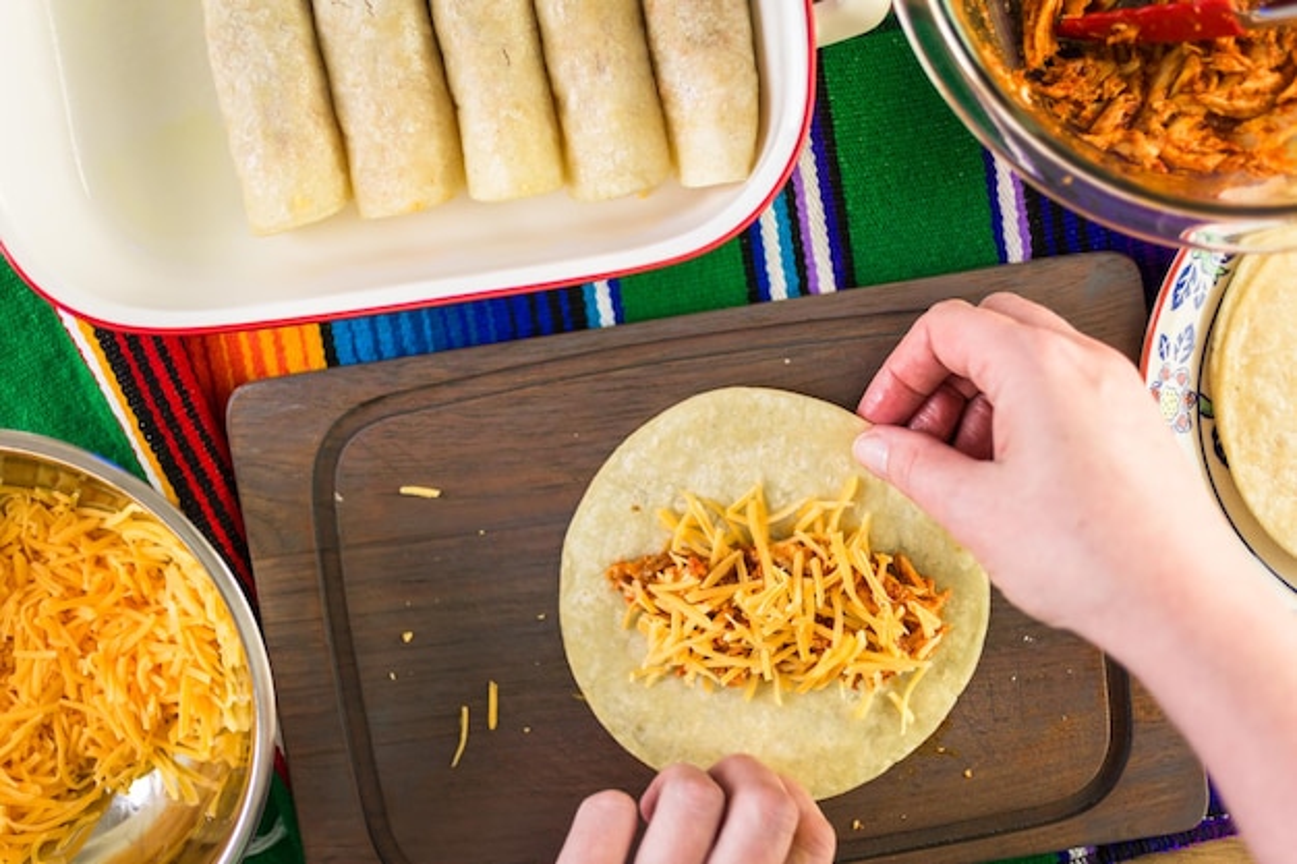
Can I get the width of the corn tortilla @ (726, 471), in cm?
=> Around 15.2 centimeters across.
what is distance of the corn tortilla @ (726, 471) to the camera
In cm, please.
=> It's roughly 67.1 centimeters from the lens.
